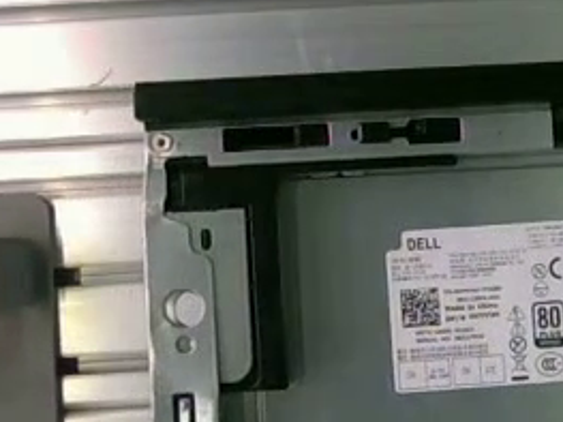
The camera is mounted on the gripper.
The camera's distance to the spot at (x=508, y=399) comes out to 22.1 centimeters.
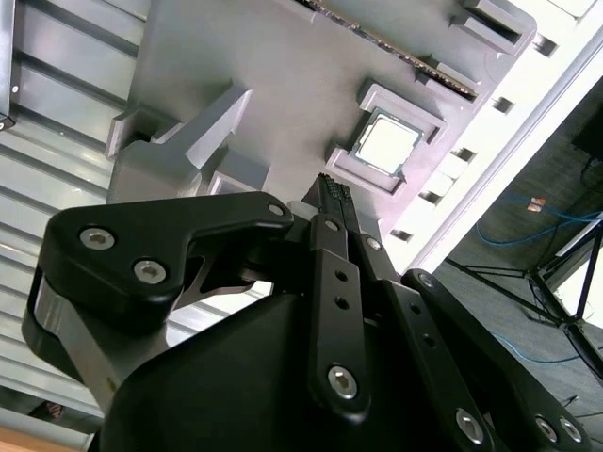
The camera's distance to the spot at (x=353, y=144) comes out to 26.6 centimeters.
